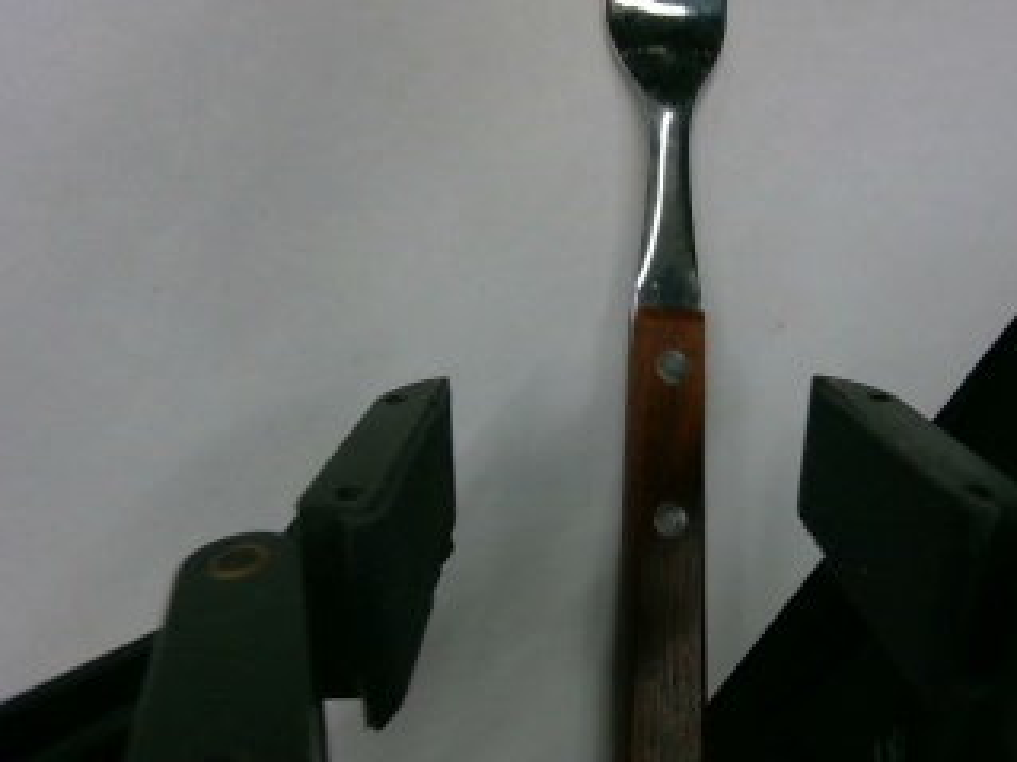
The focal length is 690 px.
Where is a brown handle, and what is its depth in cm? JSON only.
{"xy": [664, 396], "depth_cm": 12.1}
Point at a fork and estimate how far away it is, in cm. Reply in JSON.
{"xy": [664, 30], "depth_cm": 13.3}
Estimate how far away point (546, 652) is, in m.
0.128
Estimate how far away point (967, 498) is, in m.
0.069
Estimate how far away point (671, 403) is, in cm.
12.1
